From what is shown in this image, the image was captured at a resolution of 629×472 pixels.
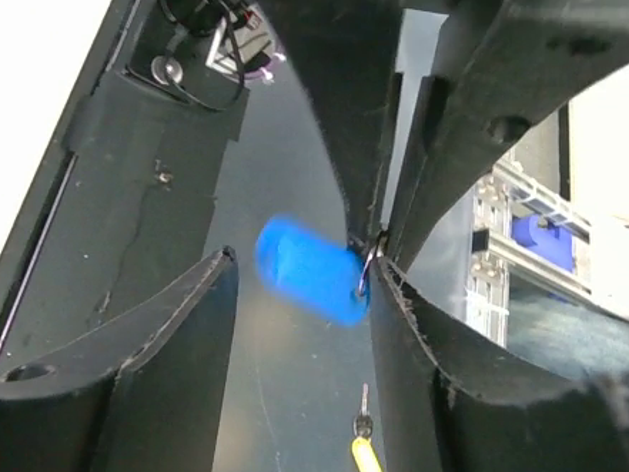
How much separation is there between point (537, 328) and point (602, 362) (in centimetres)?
12.5

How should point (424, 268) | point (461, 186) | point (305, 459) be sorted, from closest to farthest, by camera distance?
point (461, 186) < point (305, 459) < point (424, 268)

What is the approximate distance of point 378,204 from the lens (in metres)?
0.14

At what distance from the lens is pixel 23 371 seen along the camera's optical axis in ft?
0.25

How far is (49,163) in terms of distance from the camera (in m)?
0.46

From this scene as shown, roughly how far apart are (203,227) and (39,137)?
16.0 cm

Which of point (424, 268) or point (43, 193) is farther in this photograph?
point (424, 268)

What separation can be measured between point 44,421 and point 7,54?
1.606 ft

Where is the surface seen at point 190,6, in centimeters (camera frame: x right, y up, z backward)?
(-11.9, 22.0, -52.5)

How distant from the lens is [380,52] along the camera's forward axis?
0.282 ft

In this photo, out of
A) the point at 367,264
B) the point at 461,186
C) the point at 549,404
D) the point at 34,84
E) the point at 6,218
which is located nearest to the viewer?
the point at 549,404

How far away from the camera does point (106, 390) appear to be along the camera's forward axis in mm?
67

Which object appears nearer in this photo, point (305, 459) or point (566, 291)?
point (305, 459)

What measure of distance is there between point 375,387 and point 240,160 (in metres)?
0.28

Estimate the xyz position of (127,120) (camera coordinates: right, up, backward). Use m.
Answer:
(-0.169, 0.105, -0.502)

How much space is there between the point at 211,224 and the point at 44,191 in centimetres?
15.0

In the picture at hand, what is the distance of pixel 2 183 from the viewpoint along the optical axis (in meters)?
0.43

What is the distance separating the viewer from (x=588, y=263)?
0.90 m

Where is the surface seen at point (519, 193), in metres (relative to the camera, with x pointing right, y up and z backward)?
(0.305, 0.064, -0.828)

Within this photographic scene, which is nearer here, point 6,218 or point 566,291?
point 6,218

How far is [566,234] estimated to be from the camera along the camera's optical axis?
3.003 ft

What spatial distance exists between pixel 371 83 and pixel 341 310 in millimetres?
78

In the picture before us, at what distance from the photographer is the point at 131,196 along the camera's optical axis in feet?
1.61
